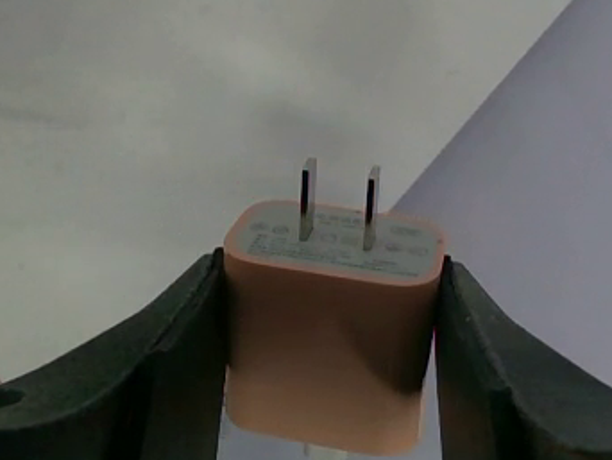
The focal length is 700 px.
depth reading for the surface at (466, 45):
51.3 centimeters
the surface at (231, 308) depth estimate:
13.4 centimeters
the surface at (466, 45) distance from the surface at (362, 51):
14.1 centimeters
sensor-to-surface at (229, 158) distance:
39.3 centimeters
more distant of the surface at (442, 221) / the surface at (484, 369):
The surface at (442, 221)
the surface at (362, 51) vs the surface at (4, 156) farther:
The surface at (362, 51)
